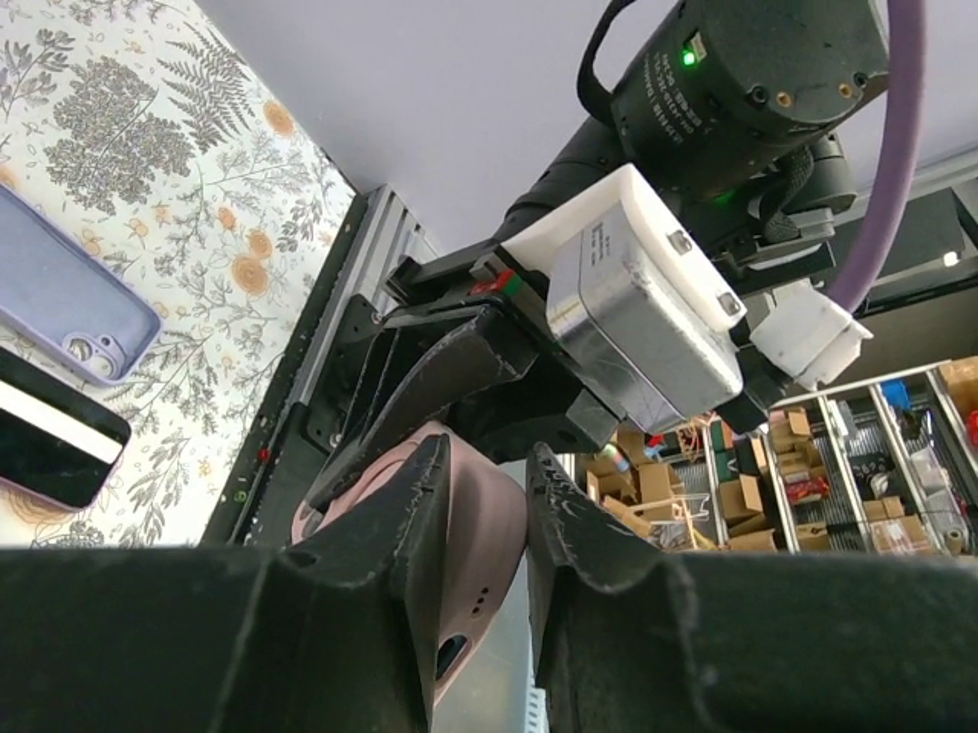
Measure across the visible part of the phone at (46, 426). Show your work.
True span ≈ 6.9 cm
Edges: (12, 486), (69, 387)
Span in pixels = sqrt((69 - 12)^2 + (486 - 387)^2) = 114 px
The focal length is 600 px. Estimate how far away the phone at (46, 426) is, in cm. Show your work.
Depth = focal length * true span / span in pixels = 600 * 6.9 / 114 = 36.3 cm
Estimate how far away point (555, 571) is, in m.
0.07
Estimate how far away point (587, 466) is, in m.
3.25
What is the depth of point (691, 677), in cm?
3.3
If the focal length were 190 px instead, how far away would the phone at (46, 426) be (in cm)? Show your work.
Depth = focal length * true span / span in pixels = 190 * 6.9 / 114 = 11.5 cm
